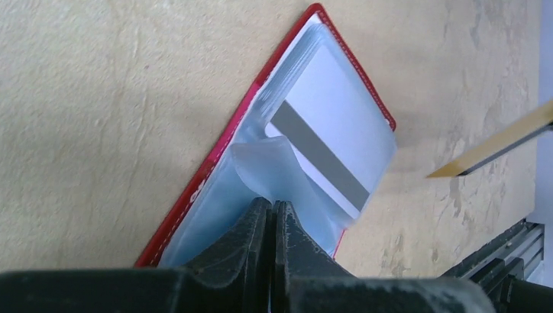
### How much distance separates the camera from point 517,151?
49 cm.

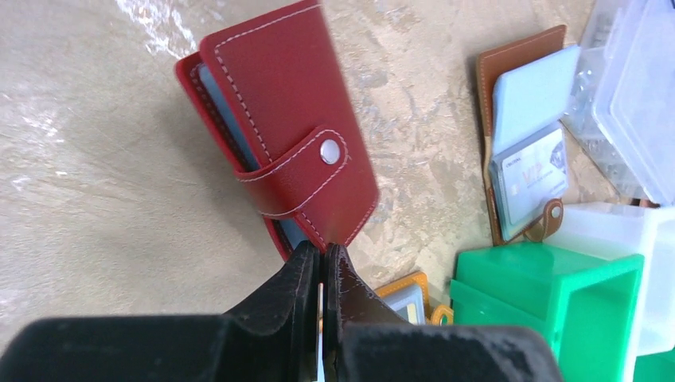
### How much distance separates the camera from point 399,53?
21 cm.

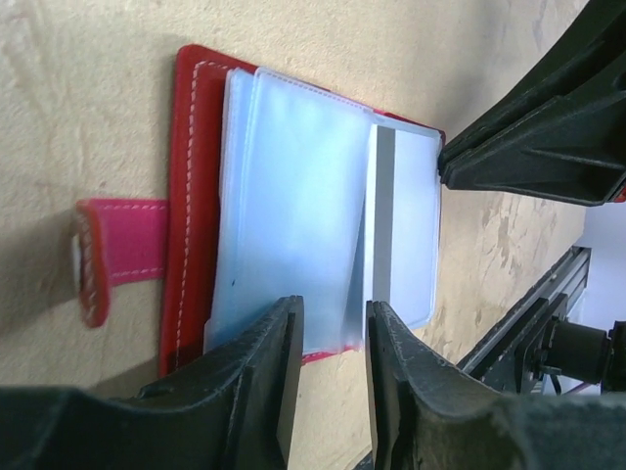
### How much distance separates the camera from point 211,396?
7 cm.

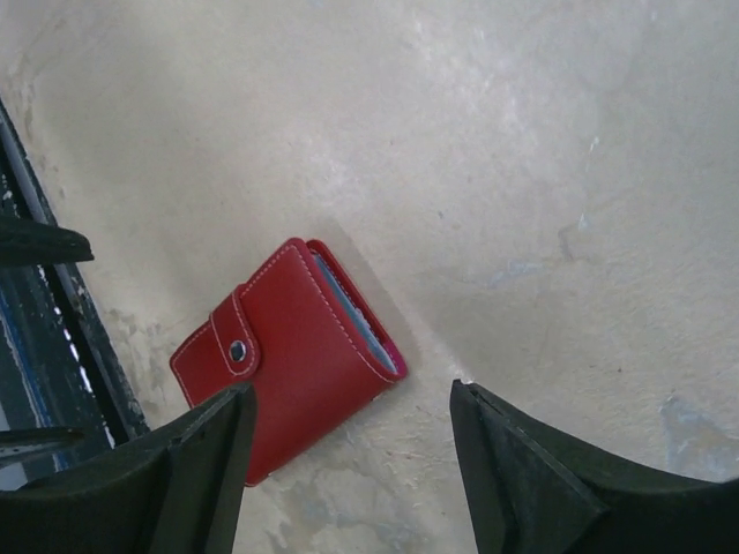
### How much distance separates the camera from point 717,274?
15 cm.

